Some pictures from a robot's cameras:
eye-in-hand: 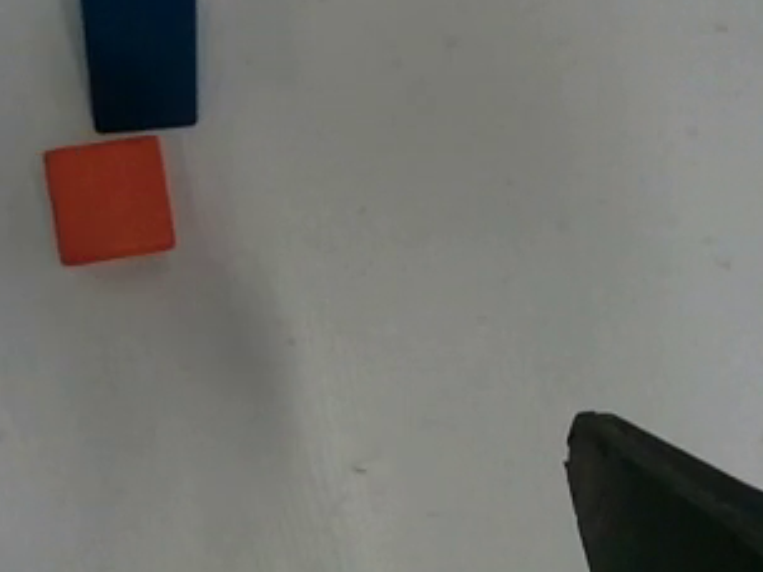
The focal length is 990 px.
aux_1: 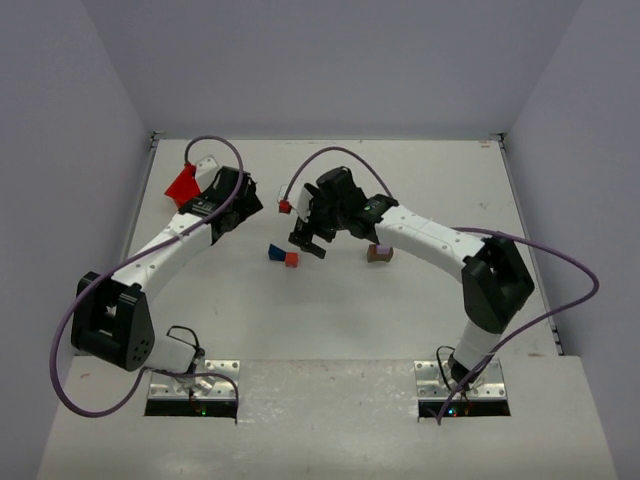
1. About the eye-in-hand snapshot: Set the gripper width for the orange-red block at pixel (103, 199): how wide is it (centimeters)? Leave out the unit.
2.8
